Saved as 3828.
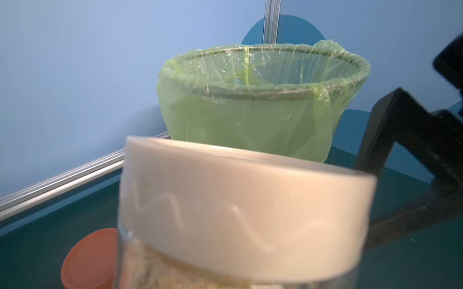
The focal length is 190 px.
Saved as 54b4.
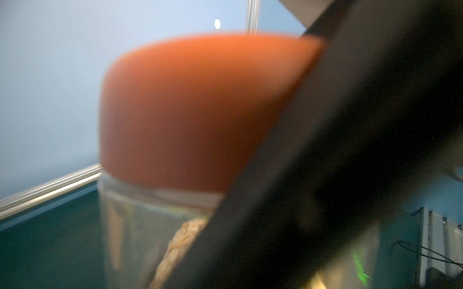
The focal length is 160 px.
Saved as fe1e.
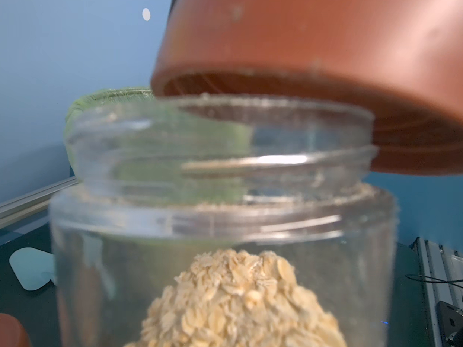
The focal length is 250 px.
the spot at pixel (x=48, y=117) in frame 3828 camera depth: 35.2 cm
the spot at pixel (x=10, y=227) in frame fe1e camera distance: 44.1 cm
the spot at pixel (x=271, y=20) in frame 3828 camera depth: 63.6 cm
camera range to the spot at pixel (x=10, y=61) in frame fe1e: 38.8 cm
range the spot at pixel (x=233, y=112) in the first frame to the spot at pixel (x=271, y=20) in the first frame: 57.0 cm
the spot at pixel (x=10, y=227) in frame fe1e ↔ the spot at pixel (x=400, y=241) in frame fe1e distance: 90.5 cm
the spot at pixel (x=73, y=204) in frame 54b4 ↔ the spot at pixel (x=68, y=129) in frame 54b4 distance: 18.4 cm
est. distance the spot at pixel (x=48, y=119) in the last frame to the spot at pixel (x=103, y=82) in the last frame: 13.8 cm
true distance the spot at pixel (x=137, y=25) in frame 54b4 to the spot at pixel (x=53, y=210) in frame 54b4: 48.3 cm
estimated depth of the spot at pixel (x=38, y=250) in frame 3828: 31.6 cm
